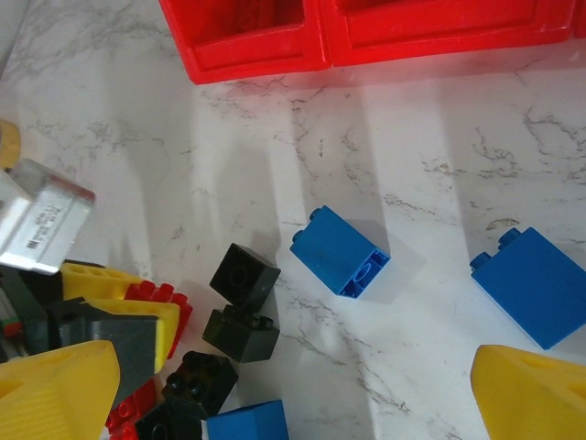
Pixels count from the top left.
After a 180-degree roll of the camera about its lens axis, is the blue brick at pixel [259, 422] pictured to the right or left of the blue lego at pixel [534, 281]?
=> right
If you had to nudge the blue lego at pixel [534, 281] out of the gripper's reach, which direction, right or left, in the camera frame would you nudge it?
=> right
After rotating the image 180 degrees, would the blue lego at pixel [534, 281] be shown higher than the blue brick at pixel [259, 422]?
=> no
